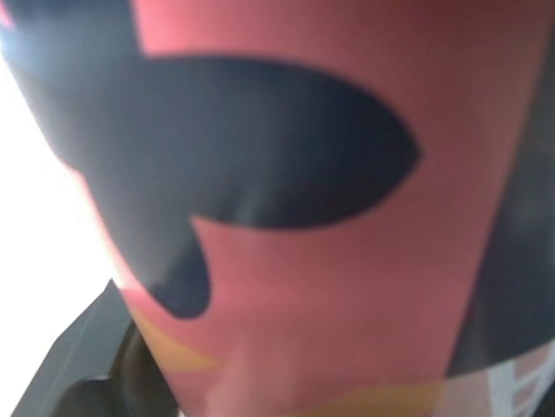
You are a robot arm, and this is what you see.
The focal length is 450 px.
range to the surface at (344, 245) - 5 centimeters
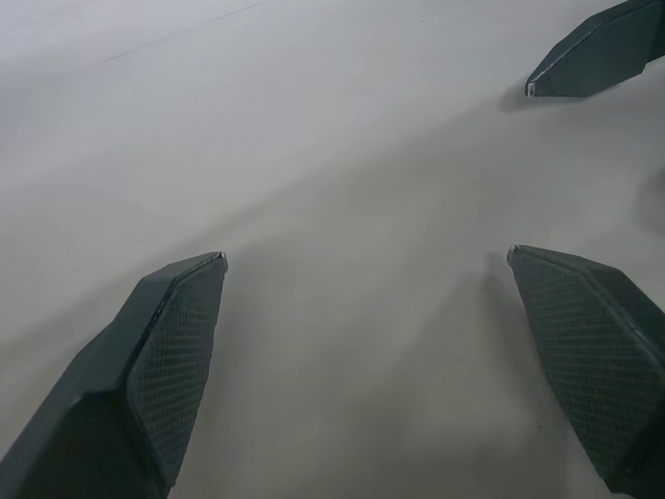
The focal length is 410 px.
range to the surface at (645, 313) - 6 centimeters
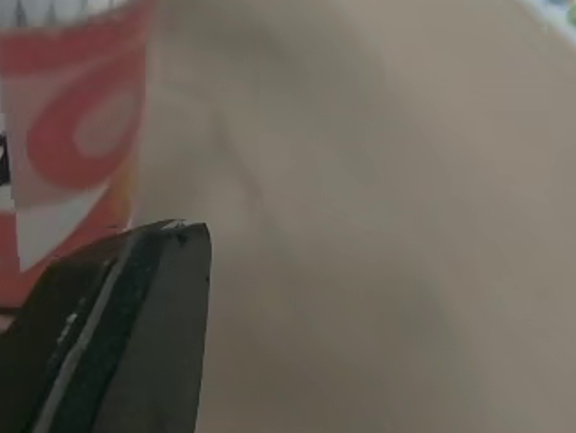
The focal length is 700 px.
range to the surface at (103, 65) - 15 centimeters
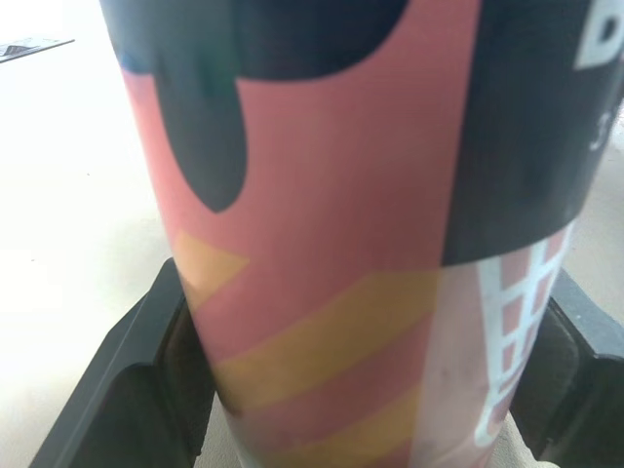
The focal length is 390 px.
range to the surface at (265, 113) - 4 centimeters
